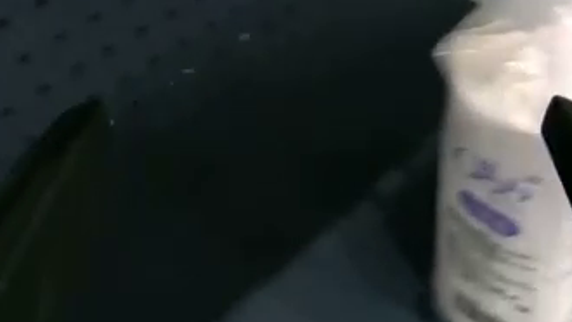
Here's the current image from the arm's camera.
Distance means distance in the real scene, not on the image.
The distance of the point at (325, 158) from the point at (269, 156) is about 3.8 centimeters.
Measured from the camera, the point at (539, 54) is 16.1 centimeters away.
From the look of it, the point at (163, 165) is 38.9 centimeters from the camera.
Seen from the camera, the point at (325, 158) lies at a depth of 37.7 centimeters.
The point at (560, 73) appears at a camera distance of 16.1 centimeters.
